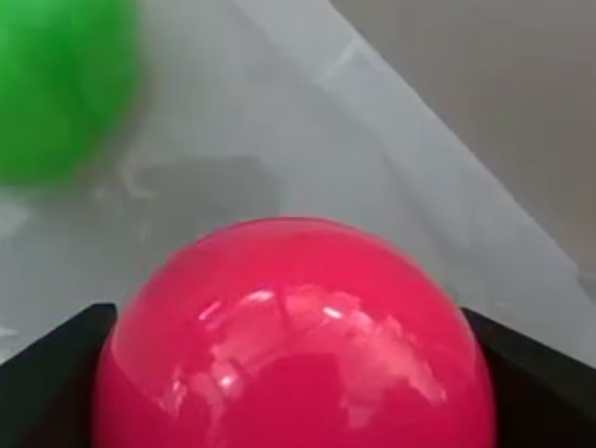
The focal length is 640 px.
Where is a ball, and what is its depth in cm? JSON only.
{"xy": [297, 425], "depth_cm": 6.8}
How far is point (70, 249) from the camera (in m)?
0.13
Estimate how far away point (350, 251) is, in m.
0.08
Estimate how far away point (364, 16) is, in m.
0.13
